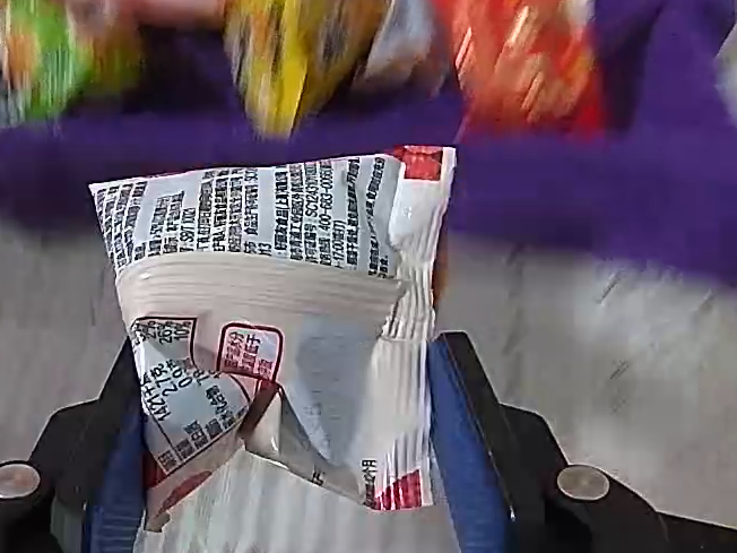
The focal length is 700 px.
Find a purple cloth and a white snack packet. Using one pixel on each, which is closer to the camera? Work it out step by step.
Purple cloth: pixel (677, 190), depth ≈ 17.9 cm
White snack packet: pixel (275, 297), depth ≈ 11.5 cm
Depths: 11.5 < 17.9
Answer: white snack packet
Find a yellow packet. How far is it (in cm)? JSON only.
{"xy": [300, 22], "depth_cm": 20.7}
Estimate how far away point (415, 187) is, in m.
0.123
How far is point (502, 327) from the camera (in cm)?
18.7
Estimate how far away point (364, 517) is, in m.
0.157
